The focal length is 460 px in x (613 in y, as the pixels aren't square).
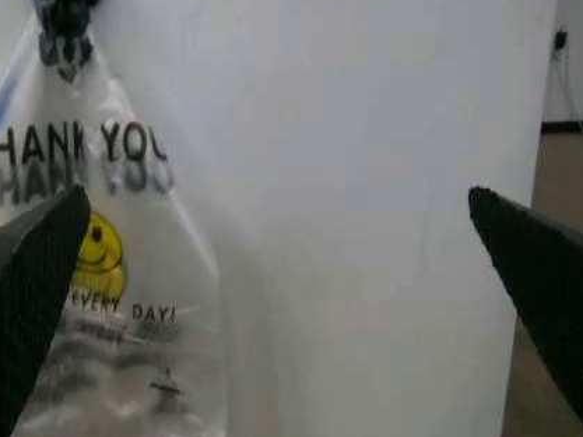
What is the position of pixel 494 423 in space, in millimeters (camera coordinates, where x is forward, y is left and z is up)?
(624, -255, -195)

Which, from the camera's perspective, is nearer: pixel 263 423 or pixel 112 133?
pixel 112 133

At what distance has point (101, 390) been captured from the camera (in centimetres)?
51.6

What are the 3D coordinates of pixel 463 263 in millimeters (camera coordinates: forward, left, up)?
(561, -197, -38)

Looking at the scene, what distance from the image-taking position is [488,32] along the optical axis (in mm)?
499

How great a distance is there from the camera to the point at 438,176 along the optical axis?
53.0 centimetres

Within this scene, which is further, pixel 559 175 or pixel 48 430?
pixel 559 175

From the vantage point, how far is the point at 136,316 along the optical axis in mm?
485

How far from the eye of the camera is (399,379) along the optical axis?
0.59m

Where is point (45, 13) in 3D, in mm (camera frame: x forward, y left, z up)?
(402, 236, 148)

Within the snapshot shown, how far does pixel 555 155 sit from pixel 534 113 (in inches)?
89.52

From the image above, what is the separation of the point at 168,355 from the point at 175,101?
210 mm

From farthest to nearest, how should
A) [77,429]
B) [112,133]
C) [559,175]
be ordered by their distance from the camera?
[559,175]
[77,429]
[112,133]

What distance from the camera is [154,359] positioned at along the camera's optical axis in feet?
1.63

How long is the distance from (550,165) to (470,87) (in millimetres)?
2150

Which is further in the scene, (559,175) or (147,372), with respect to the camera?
(559,175)

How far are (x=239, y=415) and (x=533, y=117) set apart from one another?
425 mm

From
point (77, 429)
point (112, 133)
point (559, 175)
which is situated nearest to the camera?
point (112, 133)

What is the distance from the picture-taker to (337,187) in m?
0.52

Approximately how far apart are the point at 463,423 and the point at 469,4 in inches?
15.16

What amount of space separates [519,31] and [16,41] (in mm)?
527

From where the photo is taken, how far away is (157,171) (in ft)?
1.46

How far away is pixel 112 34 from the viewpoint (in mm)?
444
